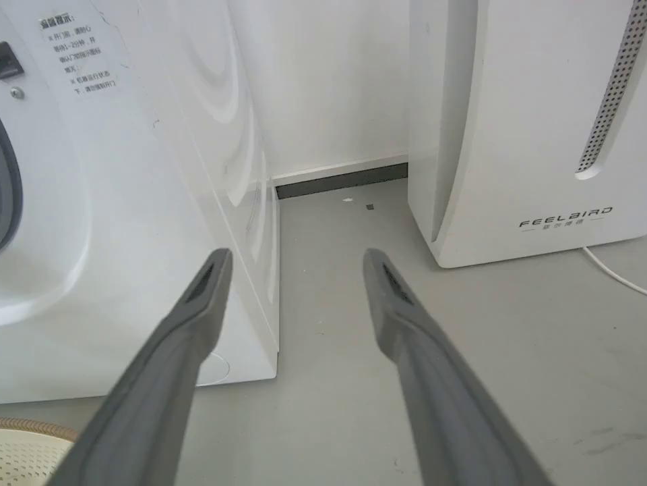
1. Give me the depth of the white FEELBIRD appliance at [536, 135]. Use millimetres. Tell me briefly. Don't guess: give "unknown" if it isn't shown.
The white FEELBIRD appliance at [536, 135] sits about 444mm away.
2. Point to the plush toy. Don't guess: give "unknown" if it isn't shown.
unknown
3. Can the camera see the washing machine right now? True or false?
True
